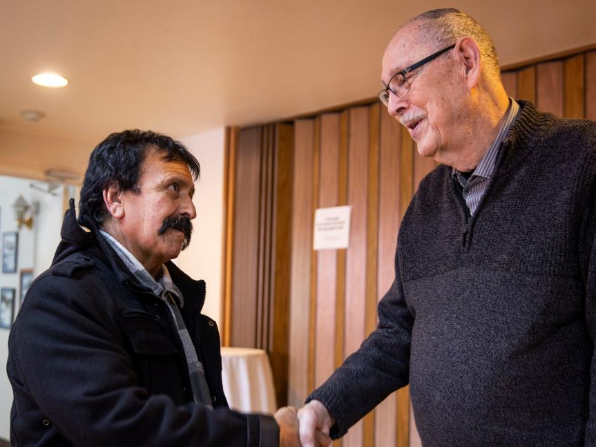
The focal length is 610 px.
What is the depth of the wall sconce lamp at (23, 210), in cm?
614.1
